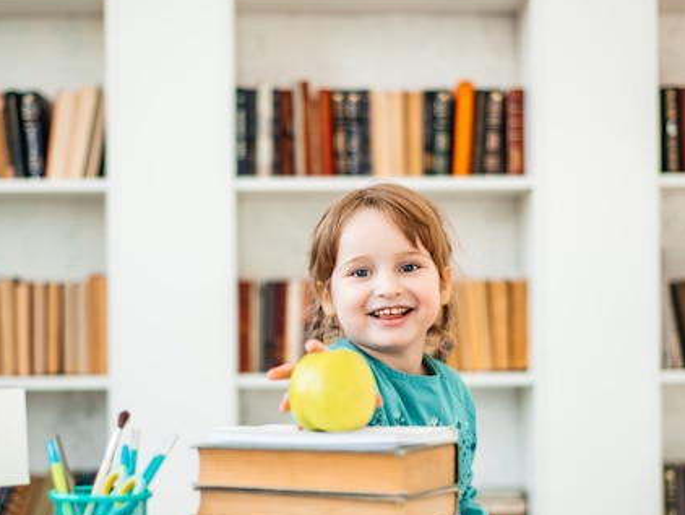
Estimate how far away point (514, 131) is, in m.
3.160
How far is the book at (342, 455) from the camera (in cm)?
109.3
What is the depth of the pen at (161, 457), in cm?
118.7
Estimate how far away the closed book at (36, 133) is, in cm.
314.5
